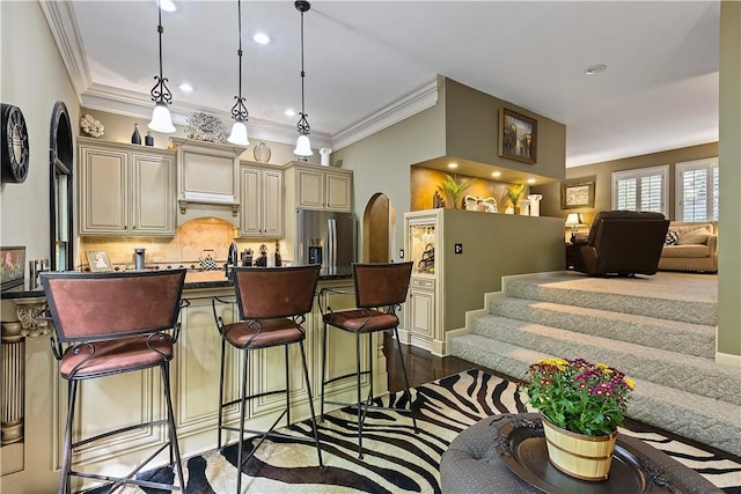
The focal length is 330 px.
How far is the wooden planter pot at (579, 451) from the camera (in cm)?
101.9
